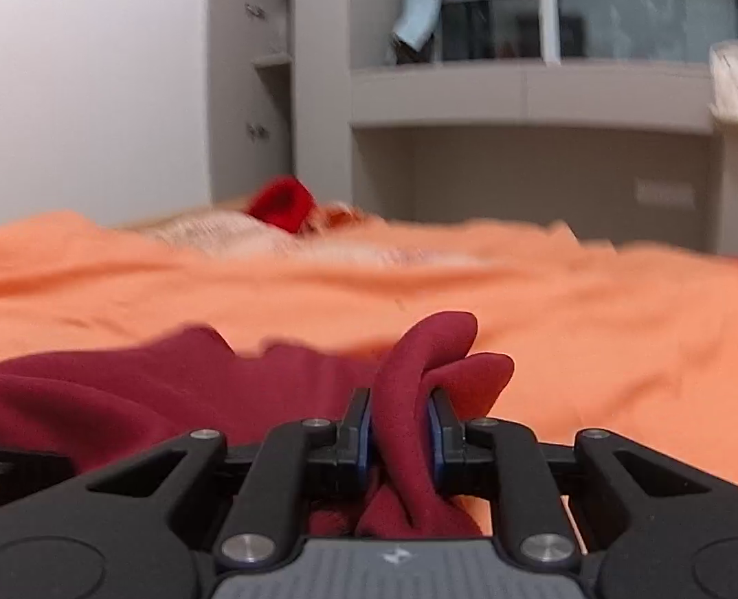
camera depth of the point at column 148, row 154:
1.84 m.
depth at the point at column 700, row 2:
1.74 m.
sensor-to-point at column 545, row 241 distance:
1.04 m.
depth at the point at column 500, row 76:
1.58 m.
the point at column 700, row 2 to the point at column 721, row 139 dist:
1.14 m.
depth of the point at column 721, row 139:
1.26 m.
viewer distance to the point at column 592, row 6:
2.01 m.
